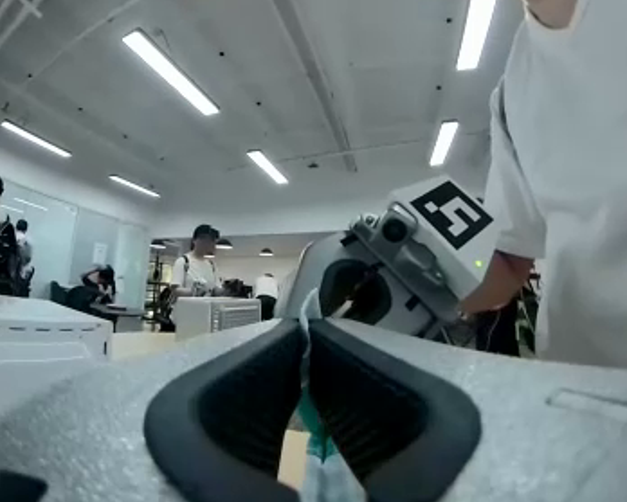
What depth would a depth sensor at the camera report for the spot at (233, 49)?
Roughly 2.50 m.
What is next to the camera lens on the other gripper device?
A black-and-white square marker.
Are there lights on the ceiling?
Yes, several long lights.
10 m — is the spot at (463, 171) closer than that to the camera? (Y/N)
Y.
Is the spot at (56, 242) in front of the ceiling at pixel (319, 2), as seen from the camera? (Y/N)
N.
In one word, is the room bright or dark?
Bright
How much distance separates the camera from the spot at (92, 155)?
Roughly 4.65 m.
